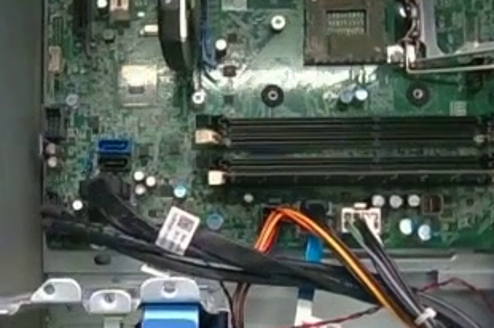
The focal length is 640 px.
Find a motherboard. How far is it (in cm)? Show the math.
Location: (246, 48)
Edge pixels: (47, 52), (491, 52)
Span in the image = 491 - 47 = 444 px
Real span ≈ 22.4 cm
Depth = focal length × real span / span in the image = 640 × 22.4 / 444 = 32.3 cm
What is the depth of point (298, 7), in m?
0.33
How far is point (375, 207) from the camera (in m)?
0.31
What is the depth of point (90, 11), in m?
0.33
